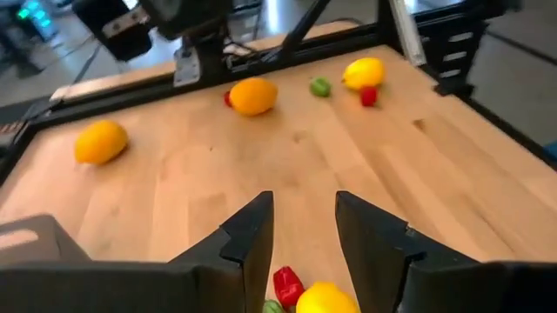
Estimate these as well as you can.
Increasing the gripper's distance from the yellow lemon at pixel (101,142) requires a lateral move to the right.
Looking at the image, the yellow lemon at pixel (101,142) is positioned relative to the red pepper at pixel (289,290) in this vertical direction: up.
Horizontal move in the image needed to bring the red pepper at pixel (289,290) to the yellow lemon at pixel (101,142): left.
